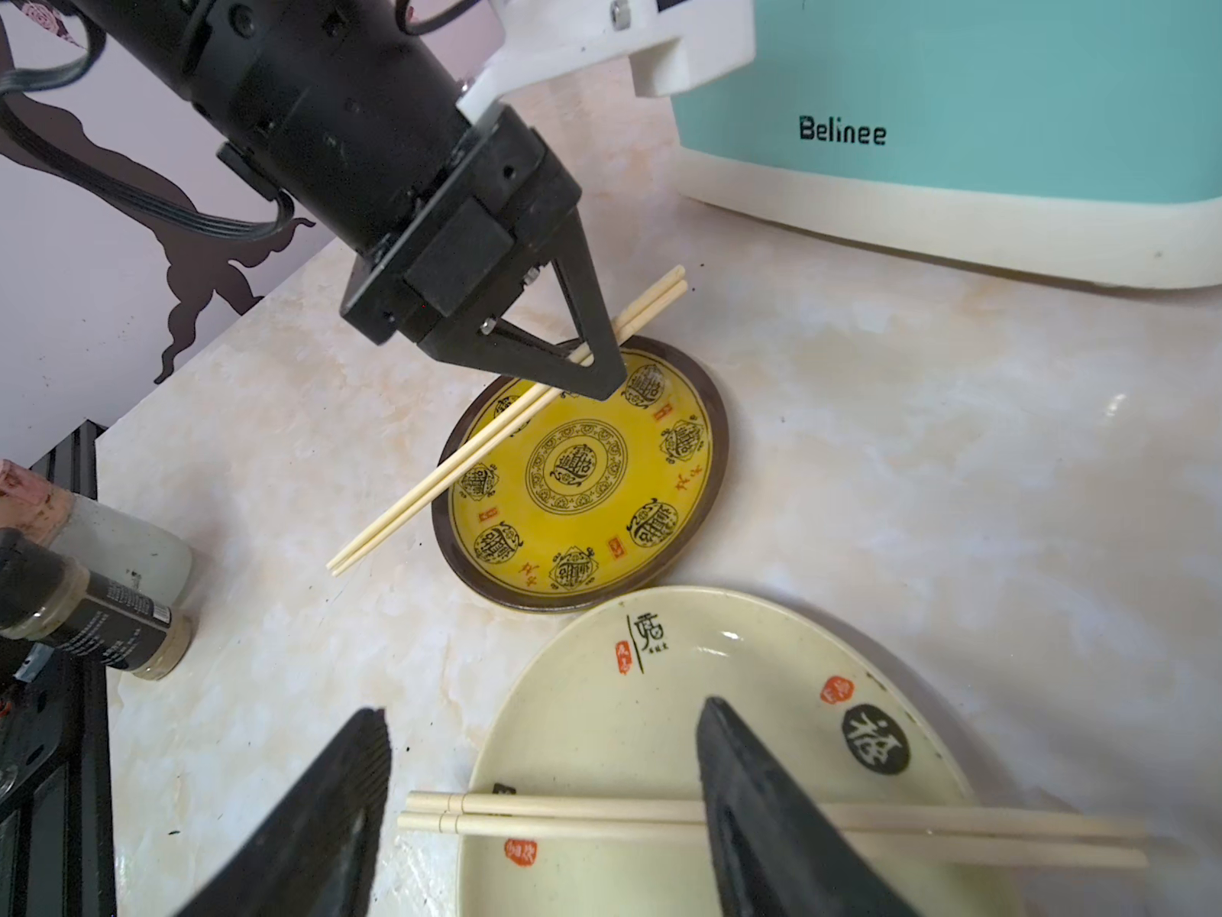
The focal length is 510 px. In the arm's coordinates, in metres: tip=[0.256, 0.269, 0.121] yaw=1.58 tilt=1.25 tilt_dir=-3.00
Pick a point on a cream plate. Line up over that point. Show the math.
Cream plate: at (738, 659)
Spot straight below the gripper: (646, 820)
Offset right in the picture ≈ 0.036 m
Offset up in the picture ≈ 0.045 m
Picture right, in the arm's axes = (cos(yaw), sin(yaw)) = (cos(1.58), sin(1.58)) = (-0.009, 1.000)
Picture up, in the arm's axes = (-sin(yaw), cos(yaw)) = (-1.000, -0.009)
Move = offset right × picture right + offset up × picture up = 0.036 × (-0.009, 1.000) + 0.045 × (-1.000, -0.009) = (-0.045, 0.036) m
Goal = tip + move = (0.256, 0.269) + (-0.045, 0.036) = (0.211, 0.305) m
Distance to move = √((-0.045)² + 0.036²) = 0.058 m
Lined up before moving (within 0.02 m)? 0.058 ≥ 0.02, so no
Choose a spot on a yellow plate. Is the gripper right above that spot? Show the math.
Yellow plate: at (625, 501)
Spot straight below the gripper: (646, 820)
Offset right in the picture ≈ 0.003 m
Offset up in the picture ≈ 0.118 m
Picture right, in the arm's axes = (cos(yaw), sin(yaw)) = (cos(1.58), sin(1.58)) = (-0.009, 1.000)
Picture up, in the arm's axes = (-sin(yaw), cos(yaw)) = (-1.000, -0.009)
Move = offset right × picture right + offset up × picture up = 0.003 × (-0.009, 1.000) + 0.118 × (-1.000, -0.009) = (-0.118, 0.002) m
Goal = tip + move = (0.256, 0.269) + (-0.118, 0.002) = (0.138, 0.271) m
Distance to move = √((-0.118)² + 0.002²) = 0.118 m
Lined up (within 0.02 m)? 0.118 ≥ 0.02, so no
